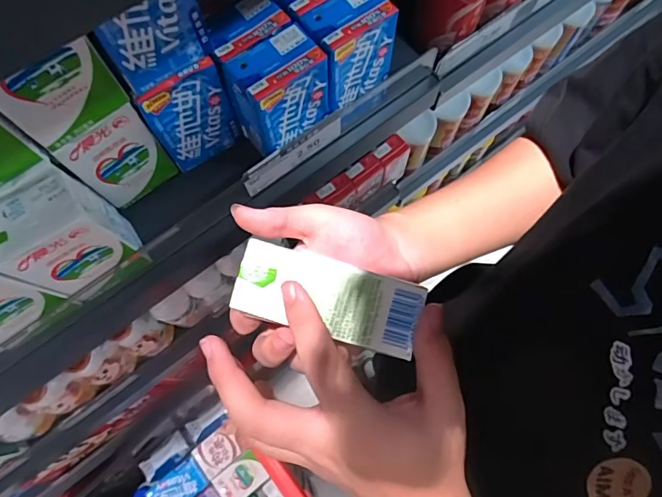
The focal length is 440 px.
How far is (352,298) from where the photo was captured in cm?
24.8

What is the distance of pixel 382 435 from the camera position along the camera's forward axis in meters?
0.229

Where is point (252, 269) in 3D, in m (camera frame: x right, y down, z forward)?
(-0.044, 0.012, 0.247)

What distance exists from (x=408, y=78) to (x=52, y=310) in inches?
14.65

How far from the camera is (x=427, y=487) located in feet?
0.788

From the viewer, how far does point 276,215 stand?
28.6cm

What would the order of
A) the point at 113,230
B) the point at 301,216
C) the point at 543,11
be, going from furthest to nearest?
the point at 543,11, the point at 113,230, the point at 301,216

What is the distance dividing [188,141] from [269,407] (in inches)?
9.19

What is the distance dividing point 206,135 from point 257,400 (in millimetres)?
234

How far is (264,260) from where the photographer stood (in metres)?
0.247

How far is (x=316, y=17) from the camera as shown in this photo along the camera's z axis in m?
0.320

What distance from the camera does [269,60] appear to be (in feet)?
1.019

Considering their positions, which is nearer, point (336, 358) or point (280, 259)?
point (336, 358)

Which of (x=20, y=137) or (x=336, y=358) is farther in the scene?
(x=20, y=137)

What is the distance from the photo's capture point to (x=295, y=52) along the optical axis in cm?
31.1

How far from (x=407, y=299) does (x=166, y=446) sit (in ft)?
2.832

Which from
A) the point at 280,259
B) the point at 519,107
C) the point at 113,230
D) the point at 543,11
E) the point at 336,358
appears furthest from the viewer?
the point at 519,107

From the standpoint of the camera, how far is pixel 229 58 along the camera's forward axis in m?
0.311

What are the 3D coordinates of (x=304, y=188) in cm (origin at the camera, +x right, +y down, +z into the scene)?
(-2.7, -6.0, 43.7)

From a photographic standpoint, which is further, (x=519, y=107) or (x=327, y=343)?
(x=519, y=107)

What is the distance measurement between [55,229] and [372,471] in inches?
9.32

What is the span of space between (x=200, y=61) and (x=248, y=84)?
0.039 meters

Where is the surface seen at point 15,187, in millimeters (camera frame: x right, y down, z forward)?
(-206, -40, 286)
